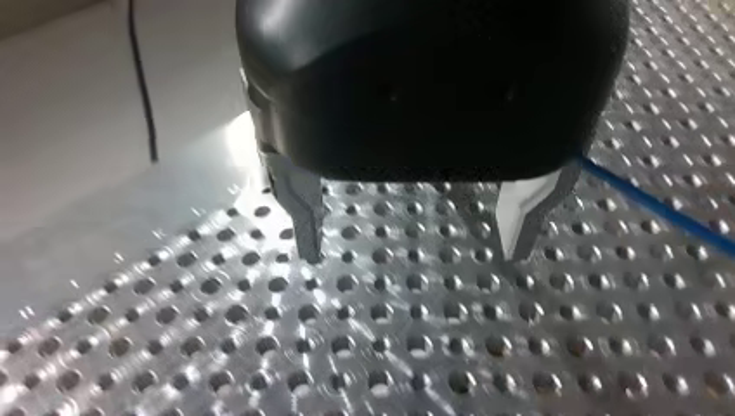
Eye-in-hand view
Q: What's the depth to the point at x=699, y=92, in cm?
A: It's roughly 28.8 cm from the lens.
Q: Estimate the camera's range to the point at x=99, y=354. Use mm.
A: Depth: 201 mm.
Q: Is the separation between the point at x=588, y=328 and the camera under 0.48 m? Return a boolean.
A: true
